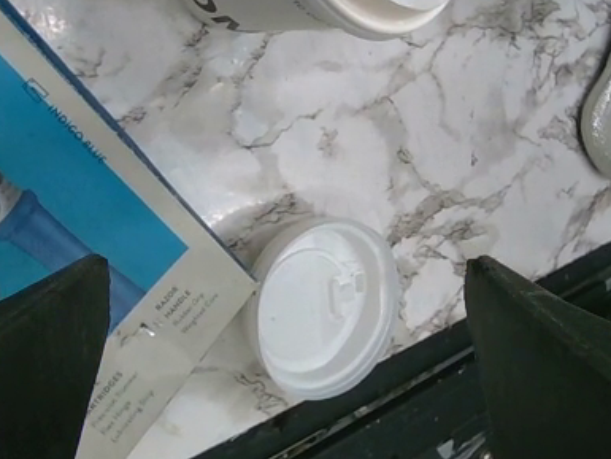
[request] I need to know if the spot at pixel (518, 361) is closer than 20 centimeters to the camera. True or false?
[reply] true
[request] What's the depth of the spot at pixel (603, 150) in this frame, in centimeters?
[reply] It's about 50.2 centimeters away.
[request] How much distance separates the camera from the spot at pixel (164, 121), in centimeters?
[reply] It's roughly 28.5 centimeters from the lens.
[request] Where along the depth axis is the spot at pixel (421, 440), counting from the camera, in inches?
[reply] 16.9 inches or so.
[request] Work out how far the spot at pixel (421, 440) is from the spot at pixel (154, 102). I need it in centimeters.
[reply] It comes to 28.9 centimeters.
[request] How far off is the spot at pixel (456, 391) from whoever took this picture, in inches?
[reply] The spot at pixel (456, 391) sits about 17.6 inches away.
